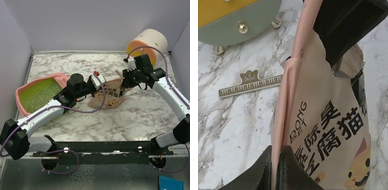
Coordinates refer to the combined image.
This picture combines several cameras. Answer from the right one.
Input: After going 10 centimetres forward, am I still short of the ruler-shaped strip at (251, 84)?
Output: Yes
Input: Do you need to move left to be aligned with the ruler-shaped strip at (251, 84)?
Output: Yes
